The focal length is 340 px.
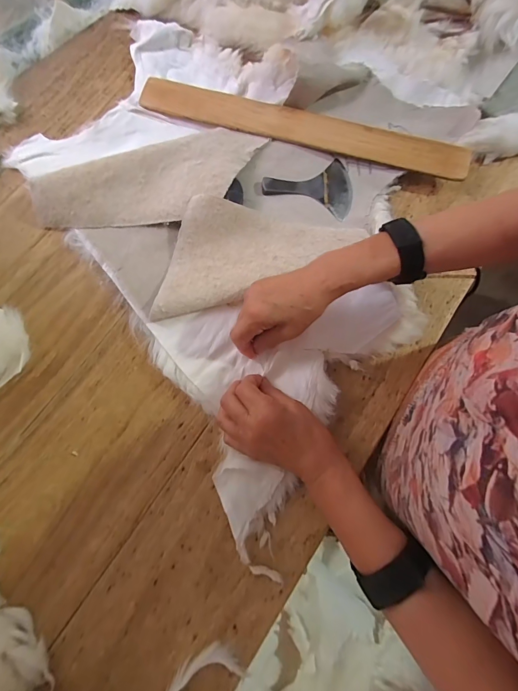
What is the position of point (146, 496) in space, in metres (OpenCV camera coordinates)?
(-0.125, 0.156, 0.389)

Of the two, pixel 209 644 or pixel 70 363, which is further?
pixel 70 363

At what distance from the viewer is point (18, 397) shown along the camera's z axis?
395 mm

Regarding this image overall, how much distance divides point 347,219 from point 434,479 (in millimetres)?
336

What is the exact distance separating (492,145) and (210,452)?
603 millimetres

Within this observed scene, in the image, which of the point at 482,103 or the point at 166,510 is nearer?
the point at 166,510

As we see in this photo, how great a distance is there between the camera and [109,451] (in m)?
0.40

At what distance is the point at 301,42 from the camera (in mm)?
478

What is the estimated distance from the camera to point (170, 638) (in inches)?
14.31

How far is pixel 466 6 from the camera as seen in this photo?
21.38 inches

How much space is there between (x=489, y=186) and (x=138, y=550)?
668 millimetres

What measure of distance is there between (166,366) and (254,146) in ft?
1.16

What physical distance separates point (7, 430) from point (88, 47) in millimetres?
662

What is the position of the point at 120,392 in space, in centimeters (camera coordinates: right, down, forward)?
(-17.0, 4.9, 40.9)

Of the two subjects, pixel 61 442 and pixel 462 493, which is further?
pixel 61 442

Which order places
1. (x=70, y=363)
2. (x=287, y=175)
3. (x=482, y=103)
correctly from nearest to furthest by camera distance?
1. (x=70, y=363)
2. (x=287, y=175)
3. (x=482, y=103)

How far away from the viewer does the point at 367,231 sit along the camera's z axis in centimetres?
45.7

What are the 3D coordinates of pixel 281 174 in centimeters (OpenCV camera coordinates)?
(3.1, -26.0, 47.7)

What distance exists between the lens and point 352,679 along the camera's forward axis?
102.8 centimetres

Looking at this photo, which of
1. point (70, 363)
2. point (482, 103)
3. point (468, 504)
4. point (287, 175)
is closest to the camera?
point (468, 504)

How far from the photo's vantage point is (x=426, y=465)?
29.9cm

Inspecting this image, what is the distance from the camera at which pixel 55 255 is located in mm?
439

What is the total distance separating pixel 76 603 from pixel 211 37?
32.33 inches
